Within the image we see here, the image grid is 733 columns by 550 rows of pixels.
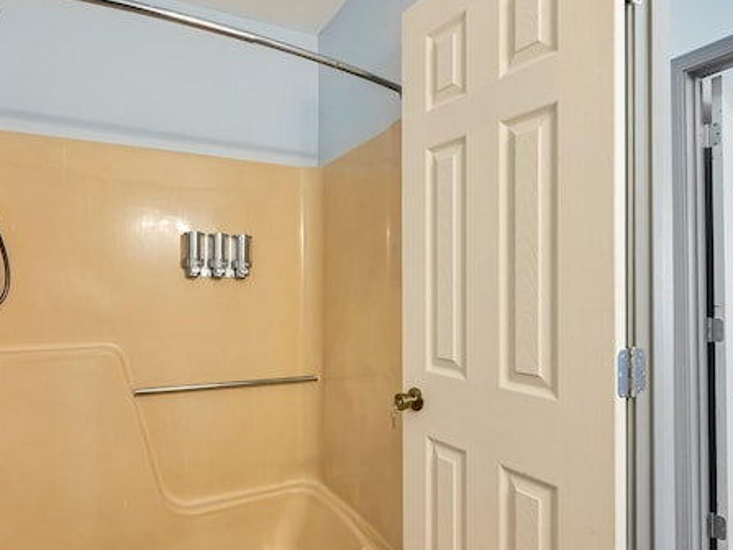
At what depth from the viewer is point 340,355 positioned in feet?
6.17

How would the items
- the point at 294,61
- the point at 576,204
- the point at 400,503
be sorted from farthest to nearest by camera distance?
the point at 294,61 → the point at 400,503 → the point at 576,204

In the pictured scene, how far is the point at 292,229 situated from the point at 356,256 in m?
0.44

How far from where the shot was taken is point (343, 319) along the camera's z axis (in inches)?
73.0

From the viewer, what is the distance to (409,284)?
122 centimetres

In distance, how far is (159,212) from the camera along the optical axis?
1760 millimetres

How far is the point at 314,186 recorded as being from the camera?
2.07 metres

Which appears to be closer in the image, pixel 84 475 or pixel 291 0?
pixel 84 475

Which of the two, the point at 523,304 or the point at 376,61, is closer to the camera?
the point at 523,304

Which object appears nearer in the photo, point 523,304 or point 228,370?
point 523,304

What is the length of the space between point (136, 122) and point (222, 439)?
1310 millimetres

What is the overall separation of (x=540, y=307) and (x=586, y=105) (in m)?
0.37

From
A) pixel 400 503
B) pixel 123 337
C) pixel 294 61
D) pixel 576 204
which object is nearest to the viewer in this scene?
pixel 576 204

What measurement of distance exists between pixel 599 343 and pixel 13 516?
5.70ft

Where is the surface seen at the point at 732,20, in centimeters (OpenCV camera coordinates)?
(122, -85, 164)

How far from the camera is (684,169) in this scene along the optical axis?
1.75 meters

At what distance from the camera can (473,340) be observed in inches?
40.6

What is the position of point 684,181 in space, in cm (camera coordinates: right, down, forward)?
(114, -34, 175)

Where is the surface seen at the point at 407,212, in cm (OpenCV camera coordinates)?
(11, -17, 123)

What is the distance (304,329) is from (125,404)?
774 millimetres

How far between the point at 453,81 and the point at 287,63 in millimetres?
1217

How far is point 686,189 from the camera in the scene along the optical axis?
175cm

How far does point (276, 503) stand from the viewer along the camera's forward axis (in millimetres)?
1876
